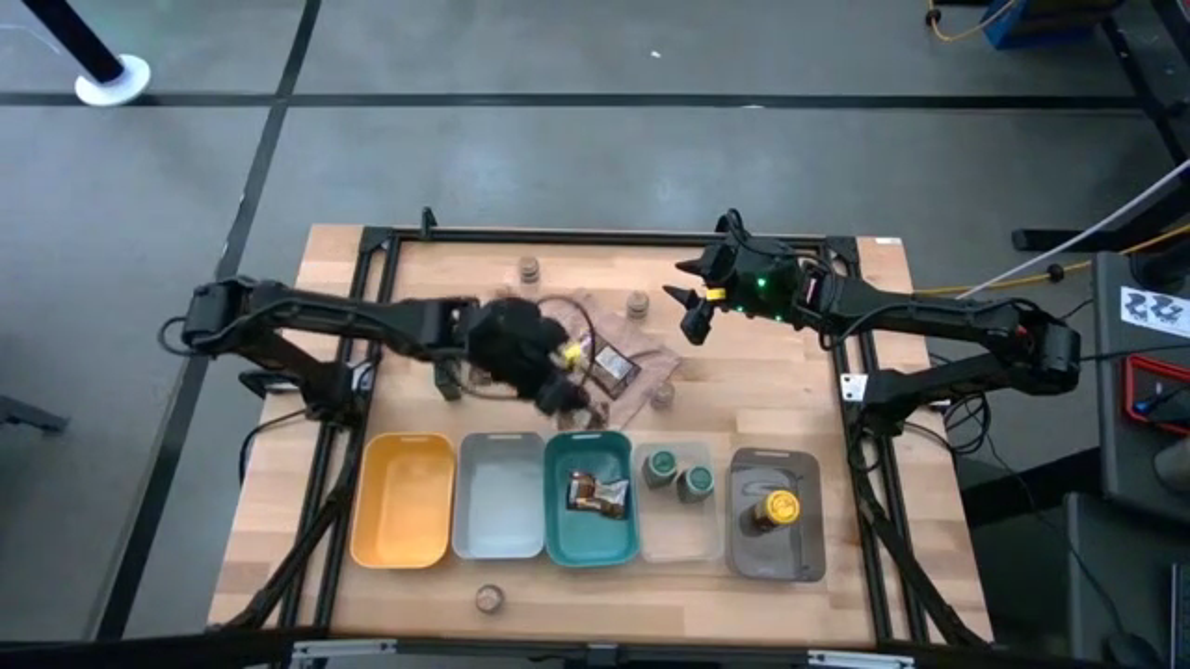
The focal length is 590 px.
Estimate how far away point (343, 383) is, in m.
0.919
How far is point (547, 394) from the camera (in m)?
0.747
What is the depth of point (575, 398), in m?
0.849
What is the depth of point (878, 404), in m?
0.903
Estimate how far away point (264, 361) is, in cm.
78.7
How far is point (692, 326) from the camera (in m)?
0.832
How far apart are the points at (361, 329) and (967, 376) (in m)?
0.777
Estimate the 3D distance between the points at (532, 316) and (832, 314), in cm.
37.7
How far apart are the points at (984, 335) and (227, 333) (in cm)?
86.3
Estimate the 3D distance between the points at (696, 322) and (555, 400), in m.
0.234
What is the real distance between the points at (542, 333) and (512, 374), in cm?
6.9
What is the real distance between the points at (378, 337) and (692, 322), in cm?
41.7
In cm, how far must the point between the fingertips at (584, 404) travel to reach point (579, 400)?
1.8
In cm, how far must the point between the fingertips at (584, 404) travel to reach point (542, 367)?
10.3
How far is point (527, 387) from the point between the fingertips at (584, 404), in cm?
10.4
